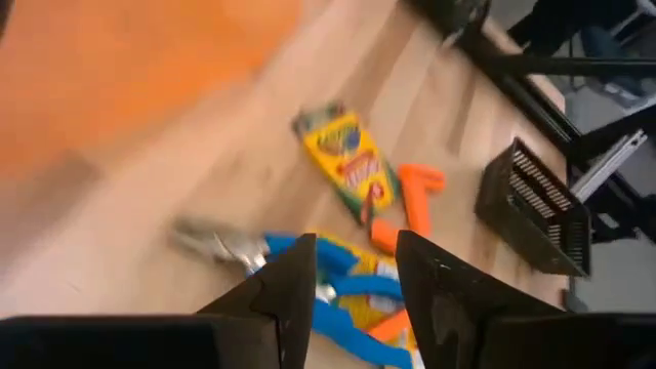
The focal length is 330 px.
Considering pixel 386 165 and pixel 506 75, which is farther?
pixel 506 75

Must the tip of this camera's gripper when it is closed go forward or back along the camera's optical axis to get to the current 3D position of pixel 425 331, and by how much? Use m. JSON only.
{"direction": "back", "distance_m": 0.027}

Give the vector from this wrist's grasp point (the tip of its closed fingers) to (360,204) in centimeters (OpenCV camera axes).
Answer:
(1.7, -0.4, 19.2)

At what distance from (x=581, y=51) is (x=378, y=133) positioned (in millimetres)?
2659

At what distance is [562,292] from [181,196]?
475 mm

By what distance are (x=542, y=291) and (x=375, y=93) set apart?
32.1 cm

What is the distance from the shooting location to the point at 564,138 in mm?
570

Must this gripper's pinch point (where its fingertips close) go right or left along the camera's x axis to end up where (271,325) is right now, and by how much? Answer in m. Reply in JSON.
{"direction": "left", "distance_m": 0.019}

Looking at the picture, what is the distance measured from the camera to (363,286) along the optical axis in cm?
25.6

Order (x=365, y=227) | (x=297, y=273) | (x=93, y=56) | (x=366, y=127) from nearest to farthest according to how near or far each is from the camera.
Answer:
(x=297, y=273)
(x=93, y=56)
(x=365, y=227)
(x=366, y=127)

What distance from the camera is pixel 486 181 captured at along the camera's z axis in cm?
41.1

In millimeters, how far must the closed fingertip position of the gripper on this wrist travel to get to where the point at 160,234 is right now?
166

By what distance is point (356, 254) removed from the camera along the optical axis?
268mm

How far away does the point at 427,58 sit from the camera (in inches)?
18.35

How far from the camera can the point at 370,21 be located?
427 mm

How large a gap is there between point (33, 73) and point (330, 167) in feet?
0.719

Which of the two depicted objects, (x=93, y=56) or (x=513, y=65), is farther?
(x=513, y=65)

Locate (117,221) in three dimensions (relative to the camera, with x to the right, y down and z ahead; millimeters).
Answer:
(-136, 22, 210)

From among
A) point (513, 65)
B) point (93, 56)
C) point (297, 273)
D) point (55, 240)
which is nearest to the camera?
point (297, 273)

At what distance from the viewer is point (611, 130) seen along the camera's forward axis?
1.732 ft

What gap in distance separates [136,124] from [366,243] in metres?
0.207

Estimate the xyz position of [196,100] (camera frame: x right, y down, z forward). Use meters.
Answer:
(-0.108, -0.070, 0.266)

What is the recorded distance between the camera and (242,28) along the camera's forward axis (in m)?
0.316

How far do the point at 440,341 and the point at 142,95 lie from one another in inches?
10.16

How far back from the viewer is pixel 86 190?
207 millimetres

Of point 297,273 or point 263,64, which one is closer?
point 297,273

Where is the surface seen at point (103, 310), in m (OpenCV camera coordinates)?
(-0.132, 0.071, 0.191)
